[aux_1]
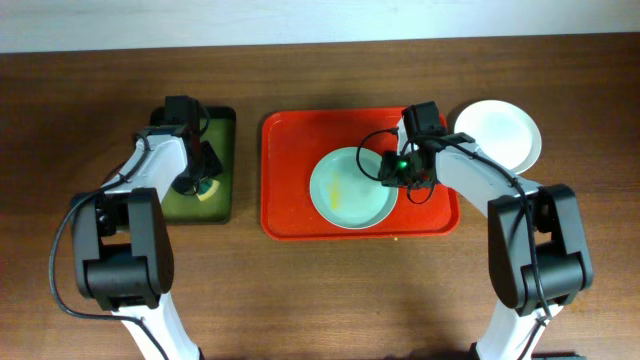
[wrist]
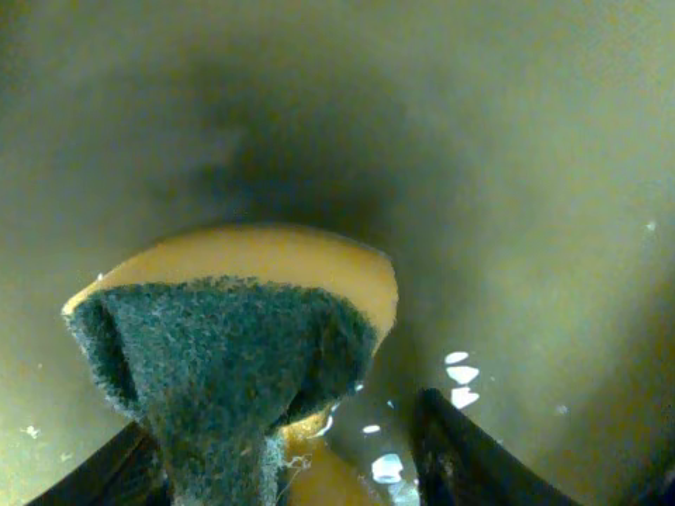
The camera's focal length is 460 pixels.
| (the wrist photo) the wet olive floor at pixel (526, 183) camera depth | 9 centimeters |
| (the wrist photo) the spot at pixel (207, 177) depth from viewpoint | 8 centimeters |
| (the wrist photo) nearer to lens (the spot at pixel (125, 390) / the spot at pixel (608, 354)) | the spot at pixel (125, 390) |
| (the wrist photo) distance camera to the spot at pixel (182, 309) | 6 centimeters |
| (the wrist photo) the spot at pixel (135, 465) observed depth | 7 centimeters |
